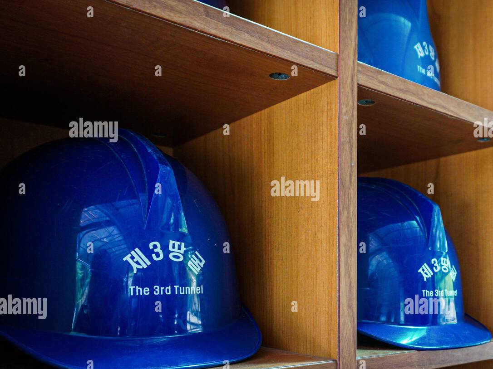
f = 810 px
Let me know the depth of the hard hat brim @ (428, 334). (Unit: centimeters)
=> 79.8 centimeters
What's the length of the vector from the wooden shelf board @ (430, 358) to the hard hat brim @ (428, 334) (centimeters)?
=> 3.6 centimeters
